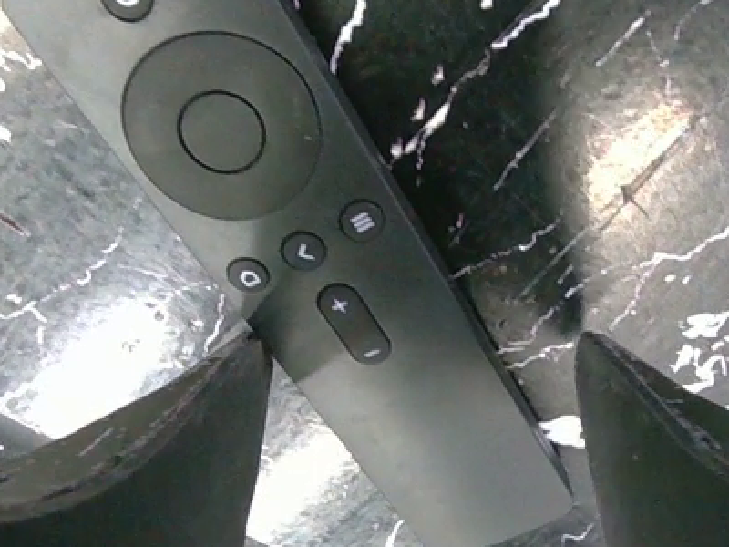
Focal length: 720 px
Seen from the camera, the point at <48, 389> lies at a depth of 168 millimetres.
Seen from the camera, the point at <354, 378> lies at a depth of 148 millimetres.
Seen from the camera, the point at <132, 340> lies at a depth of 159 millimetres.
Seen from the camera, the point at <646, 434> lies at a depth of 98 millimetres.
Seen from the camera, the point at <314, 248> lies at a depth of 131 millimetres.
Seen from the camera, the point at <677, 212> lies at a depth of 137 millimetres.
